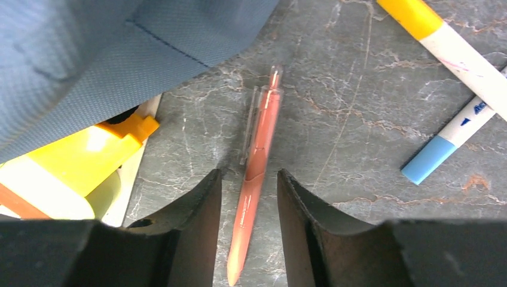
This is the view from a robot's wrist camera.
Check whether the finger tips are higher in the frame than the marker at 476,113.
No.

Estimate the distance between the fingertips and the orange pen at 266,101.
Distance is 0.042 m.

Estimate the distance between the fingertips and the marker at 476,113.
Distance is 0.131 m.

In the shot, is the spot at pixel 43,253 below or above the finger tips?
In the shot, the spot at pixel 43,253 is below the finger tips.

